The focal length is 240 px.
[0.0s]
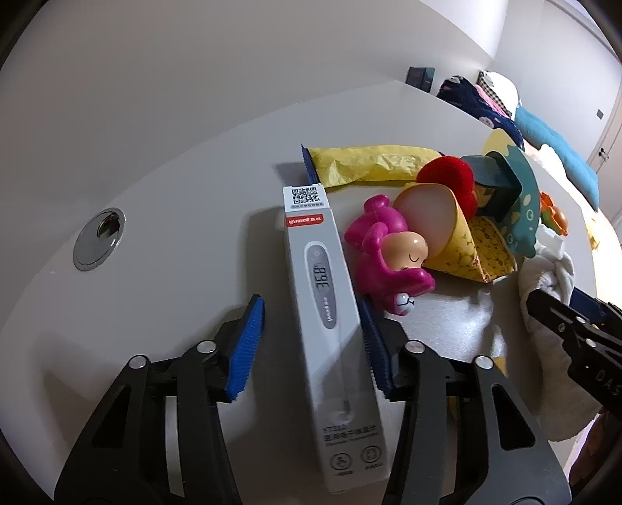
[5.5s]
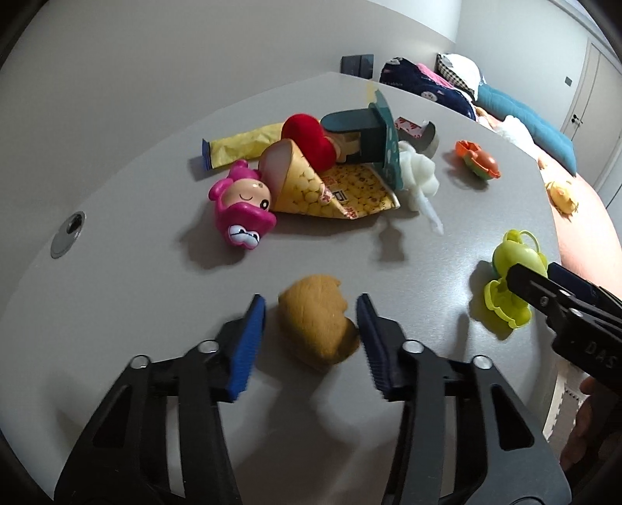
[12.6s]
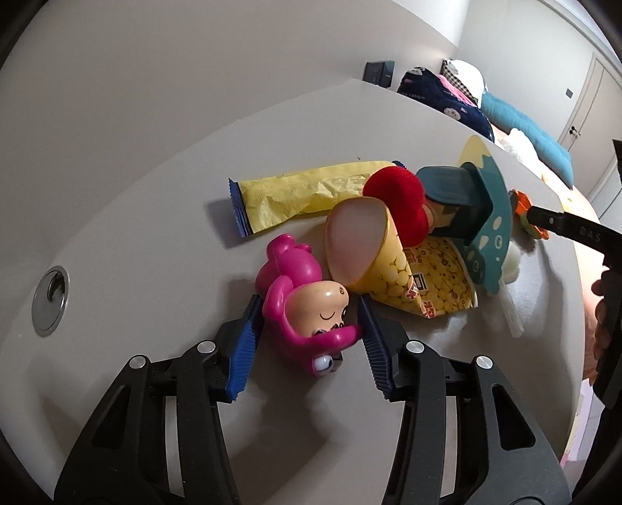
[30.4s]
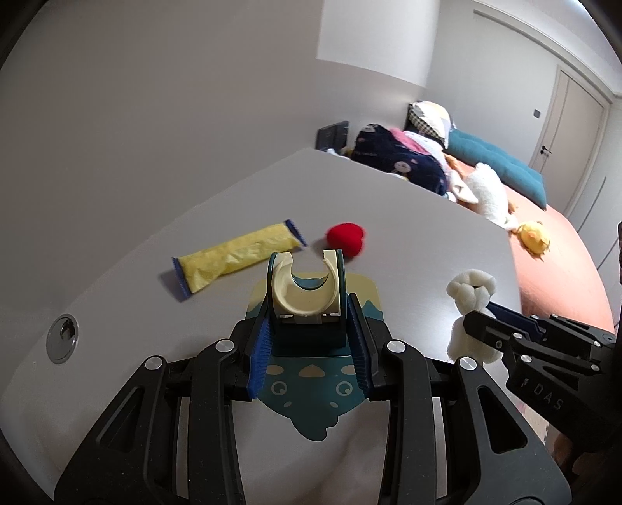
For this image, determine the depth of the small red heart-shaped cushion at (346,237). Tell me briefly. That's 26.9 centimetres.
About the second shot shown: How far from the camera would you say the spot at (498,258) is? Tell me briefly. Roughly 13.2 centimetres.
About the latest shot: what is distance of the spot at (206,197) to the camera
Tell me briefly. Roughly 33.5 centimetres.
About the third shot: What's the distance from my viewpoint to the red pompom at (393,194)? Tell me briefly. It's roughly 11.3 centimetres from the lens.
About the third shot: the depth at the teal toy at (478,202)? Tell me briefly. About 11.5 centimetres from the camera.
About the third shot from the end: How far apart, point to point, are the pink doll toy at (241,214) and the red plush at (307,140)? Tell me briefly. Around 6.8 centimetres, point to point.
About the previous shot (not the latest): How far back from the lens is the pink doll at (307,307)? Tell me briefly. It's 9.3 centimetres away.
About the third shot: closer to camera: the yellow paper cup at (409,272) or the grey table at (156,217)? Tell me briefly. The yellow paper cup is closer to the camera.
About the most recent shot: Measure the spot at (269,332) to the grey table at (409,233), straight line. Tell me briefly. I'd say 28.4 centimetres.
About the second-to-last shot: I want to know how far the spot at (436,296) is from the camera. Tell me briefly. About 12.4 centimetres from the camera.
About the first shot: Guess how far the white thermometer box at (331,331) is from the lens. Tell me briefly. It's 9.3 centimetres away.
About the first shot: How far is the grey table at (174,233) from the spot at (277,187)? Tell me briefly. Just about 8.4 centimetres.
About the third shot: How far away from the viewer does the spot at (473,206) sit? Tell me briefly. Estimated at 11.5 centimetres.
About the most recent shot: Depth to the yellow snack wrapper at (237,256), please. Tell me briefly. 23.6 centimetres.
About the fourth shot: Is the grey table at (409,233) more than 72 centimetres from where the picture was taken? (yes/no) No.
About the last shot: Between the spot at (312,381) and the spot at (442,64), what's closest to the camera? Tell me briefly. The spot at (312,381) is nearer.
